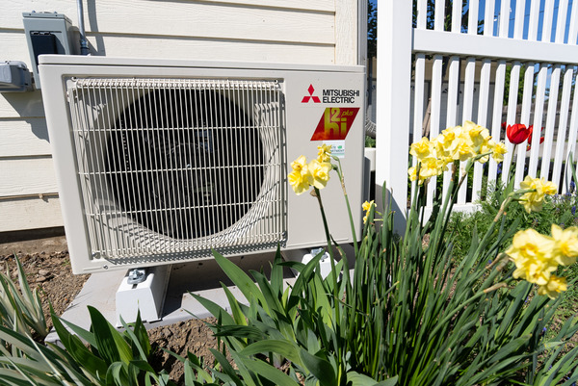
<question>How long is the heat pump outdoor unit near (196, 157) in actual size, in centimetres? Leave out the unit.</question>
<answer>73.6</answer>
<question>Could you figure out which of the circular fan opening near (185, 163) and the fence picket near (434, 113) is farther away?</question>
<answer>fence picket</answer>
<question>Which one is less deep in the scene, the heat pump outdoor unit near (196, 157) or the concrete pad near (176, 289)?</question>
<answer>heat pump outdoor unit</answer>
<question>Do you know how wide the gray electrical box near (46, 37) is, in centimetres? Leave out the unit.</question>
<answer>15.3</answer>
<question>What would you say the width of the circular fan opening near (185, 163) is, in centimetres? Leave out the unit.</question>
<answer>37.9</answer>
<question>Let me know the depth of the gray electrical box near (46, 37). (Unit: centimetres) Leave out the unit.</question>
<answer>122.9</answer>
